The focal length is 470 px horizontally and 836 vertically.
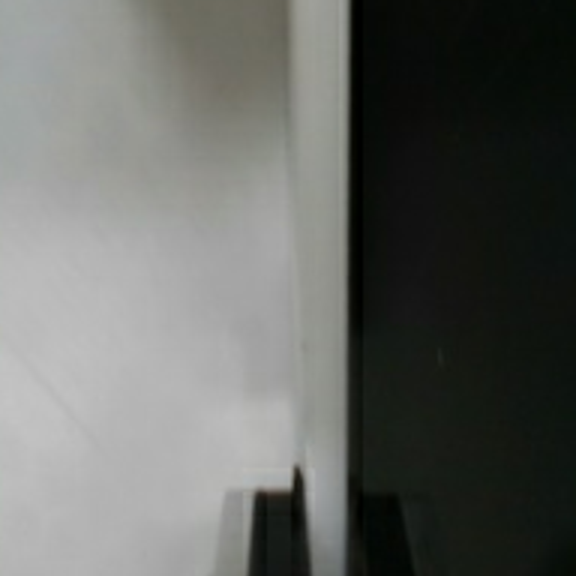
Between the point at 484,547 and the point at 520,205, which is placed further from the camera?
the point at 484,547

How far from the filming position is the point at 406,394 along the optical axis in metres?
0.11

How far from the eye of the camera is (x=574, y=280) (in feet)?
0.34

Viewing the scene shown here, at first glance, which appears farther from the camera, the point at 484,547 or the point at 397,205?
the point at 484,547

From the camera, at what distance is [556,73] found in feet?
0.31

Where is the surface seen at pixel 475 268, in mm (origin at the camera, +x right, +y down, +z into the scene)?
(41, -2, 103)

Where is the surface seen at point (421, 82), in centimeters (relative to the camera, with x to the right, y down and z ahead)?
(2.6, -2.3, 9.3)

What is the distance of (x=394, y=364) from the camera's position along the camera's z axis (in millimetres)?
107

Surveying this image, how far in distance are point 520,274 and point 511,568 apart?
4.6cm

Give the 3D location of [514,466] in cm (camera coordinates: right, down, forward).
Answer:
(5.5, 2.4, 11.5)

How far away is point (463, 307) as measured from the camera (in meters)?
0.10

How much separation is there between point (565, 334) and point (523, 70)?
3.7 cm

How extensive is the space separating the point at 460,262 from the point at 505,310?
1.3 cm

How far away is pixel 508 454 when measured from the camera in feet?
0.37

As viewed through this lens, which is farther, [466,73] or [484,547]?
[484,547]

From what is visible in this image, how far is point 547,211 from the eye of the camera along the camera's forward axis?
10.0cm

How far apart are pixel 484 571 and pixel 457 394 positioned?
0.03m

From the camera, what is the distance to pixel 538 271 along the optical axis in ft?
0.34

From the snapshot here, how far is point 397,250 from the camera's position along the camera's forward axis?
0.10m

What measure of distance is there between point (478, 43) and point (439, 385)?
1.70 inches
